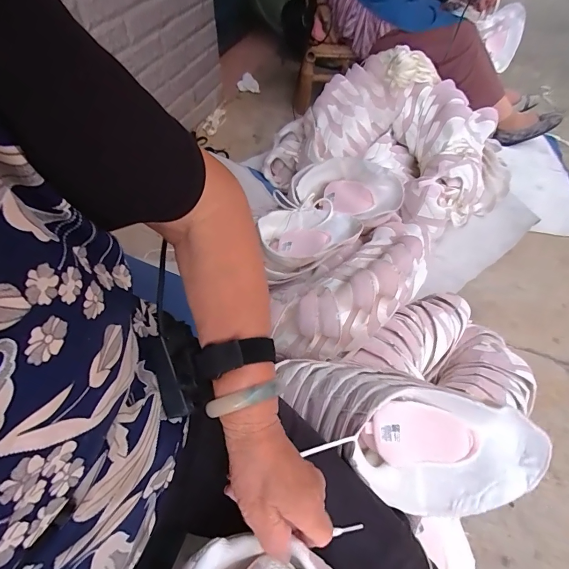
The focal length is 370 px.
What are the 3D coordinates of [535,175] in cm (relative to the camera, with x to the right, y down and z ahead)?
(85.9, -37.2, 127.1)

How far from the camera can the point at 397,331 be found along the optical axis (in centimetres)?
69.5

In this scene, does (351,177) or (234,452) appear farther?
(351,177)

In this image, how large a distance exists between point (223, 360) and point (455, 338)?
1.981 feet

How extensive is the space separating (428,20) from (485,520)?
4.326 feet

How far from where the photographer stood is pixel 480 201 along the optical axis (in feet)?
3.391

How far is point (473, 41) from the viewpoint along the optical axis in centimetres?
120.2

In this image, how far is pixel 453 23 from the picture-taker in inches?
44.45

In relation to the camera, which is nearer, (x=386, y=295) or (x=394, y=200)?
(x=386, y=295)

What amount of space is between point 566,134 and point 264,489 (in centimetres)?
177.0

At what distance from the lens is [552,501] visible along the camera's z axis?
0.685 metres

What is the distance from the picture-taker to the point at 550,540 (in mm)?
649

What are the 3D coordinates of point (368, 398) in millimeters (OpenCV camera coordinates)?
(93, 126, 411)

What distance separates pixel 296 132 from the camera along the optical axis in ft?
3.607

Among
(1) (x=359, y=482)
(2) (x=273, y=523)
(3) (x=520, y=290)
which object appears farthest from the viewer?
(3) (x=520, y=290)

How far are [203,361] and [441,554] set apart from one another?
524mm

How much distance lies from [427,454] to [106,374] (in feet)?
1.251

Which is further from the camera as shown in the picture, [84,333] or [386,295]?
[386,295]

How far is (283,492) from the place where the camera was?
0.266m

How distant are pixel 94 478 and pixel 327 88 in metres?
1.025

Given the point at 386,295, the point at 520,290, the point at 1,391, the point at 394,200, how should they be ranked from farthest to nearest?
the point at 520,290, the point at 394,200, the point at 386,295, the point at 1,391

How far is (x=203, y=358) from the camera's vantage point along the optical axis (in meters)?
0.300

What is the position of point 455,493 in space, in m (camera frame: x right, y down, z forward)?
(0.195, 0.239, 0.422)
